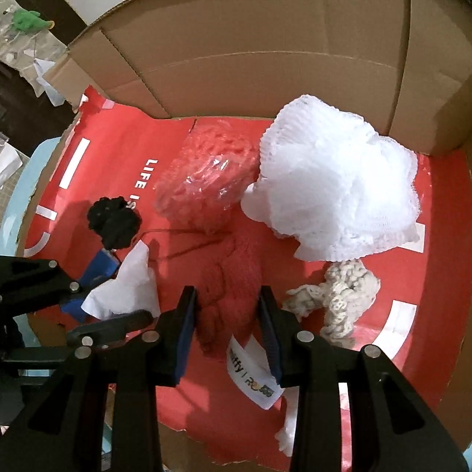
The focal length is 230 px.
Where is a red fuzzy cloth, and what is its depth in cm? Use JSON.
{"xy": [229, 283], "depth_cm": 10.3}
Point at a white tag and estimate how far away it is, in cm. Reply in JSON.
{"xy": [260, 387], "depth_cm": 8.0}
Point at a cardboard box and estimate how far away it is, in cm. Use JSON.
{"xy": [198, 49], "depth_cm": 12.0}
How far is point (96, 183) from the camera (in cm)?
19.8
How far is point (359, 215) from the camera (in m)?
0.08
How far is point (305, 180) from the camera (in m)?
0.09
